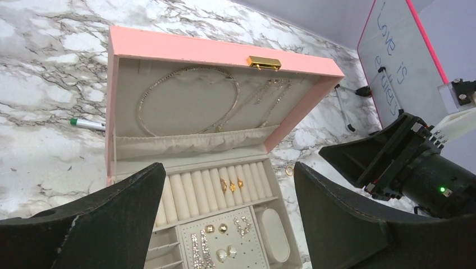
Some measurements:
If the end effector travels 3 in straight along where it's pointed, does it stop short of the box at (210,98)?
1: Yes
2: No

1

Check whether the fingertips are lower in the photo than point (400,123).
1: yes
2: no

1

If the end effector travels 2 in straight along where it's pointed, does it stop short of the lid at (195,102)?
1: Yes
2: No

1

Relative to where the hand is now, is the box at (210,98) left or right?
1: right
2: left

2

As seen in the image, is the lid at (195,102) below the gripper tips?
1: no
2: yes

1

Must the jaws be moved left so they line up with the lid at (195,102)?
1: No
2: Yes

2

